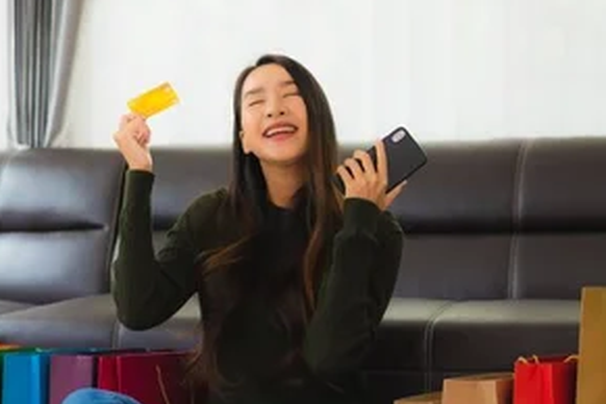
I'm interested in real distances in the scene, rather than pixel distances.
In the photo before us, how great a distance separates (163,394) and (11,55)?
1.80m

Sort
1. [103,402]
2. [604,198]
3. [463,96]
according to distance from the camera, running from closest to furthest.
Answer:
1. [103,402]
2. [604,198]
3. [463,96]

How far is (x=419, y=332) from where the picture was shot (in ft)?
9.04

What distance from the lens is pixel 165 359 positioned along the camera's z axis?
9.16 ft

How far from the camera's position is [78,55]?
428 cm

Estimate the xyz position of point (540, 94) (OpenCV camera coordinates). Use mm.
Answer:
(611, -276, 3777)

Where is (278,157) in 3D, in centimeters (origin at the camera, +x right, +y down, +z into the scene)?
(-4, -8, 263)

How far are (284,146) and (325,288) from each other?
0.29m

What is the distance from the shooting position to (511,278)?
3.29 meters

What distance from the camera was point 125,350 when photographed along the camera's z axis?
289 cm

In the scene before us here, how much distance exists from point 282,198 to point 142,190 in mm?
265

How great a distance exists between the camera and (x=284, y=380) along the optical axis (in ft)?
8.46

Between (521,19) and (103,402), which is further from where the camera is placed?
(521,19)

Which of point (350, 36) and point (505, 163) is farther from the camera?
point (350, 36)

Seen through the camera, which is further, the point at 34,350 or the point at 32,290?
the point at 32,290

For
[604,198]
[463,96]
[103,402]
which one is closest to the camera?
[103,402]

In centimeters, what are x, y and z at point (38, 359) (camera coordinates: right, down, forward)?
(-50, 30, 277)

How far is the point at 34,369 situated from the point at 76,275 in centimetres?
85

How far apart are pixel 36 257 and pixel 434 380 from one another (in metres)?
1.32

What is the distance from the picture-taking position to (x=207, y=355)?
2635mm

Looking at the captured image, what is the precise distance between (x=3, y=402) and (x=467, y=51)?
65.4 inches

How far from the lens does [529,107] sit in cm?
378

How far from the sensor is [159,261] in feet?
8.80
